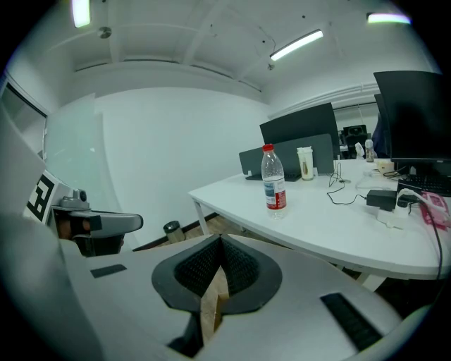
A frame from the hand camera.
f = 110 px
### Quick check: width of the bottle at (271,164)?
Approx. 0.059 metres.

